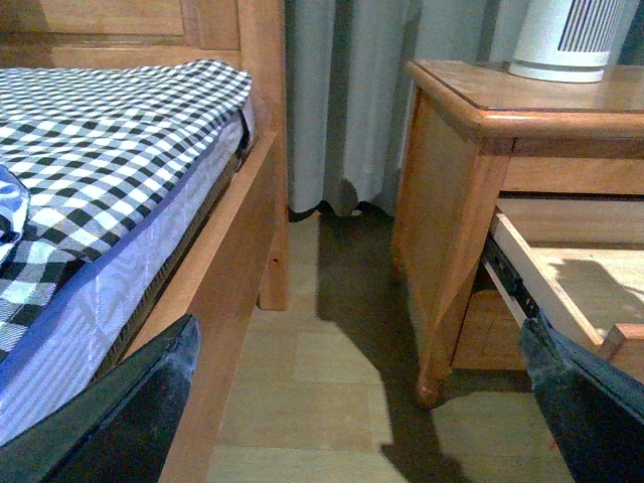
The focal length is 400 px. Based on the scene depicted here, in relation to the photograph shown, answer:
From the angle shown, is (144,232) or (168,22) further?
(168,22)

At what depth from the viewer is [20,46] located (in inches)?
24.87

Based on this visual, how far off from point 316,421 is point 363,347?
18.2 centimetres

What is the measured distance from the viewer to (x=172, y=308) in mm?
263

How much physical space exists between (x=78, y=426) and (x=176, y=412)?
2.8cm

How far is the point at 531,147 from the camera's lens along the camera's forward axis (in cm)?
42.1

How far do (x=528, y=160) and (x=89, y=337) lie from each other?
0.433m

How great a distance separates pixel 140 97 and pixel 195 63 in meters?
0.169

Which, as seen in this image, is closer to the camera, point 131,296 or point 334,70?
point 131,296

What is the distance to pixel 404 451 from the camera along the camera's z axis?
23.23 inches

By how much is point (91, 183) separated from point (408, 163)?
59.3 cm

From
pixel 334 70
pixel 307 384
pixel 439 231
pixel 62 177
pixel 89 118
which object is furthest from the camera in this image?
pixel 334 70

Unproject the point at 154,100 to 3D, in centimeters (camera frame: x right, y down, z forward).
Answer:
(-17.3, -15.3, 41.4)

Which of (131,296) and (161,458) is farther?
(131,296)

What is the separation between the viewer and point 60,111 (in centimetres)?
37.2

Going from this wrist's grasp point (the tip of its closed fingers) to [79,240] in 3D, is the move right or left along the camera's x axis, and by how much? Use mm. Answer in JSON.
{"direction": "left", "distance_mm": 130}

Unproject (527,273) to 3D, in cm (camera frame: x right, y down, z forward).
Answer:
(19.4, 2.4, 37.5)

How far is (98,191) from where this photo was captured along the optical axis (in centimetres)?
23.1

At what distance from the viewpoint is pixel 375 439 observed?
1.986 feet

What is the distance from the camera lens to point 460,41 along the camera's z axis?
2.870ft

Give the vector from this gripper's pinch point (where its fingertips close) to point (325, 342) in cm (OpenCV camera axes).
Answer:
(-0.1, 16.1, 66.7)

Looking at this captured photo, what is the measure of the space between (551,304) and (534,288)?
0.033m

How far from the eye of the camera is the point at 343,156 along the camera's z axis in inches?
42.27

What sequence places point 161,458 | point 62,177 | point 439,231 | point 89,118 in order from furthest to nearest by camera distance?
point 439,231 > point 89,118 > point 62,177 > point 161,458

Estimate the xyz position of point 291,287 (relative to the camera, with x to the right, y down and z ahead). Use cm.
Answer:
(-6.9, 9.1, 91.6)

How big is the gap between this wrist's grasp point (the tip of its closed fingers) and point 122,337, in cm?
18.7

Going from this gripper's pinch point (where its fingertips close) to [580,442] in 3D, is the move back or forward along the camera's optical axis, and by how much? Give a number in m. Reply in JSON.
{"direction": "back", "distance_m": 0.020}
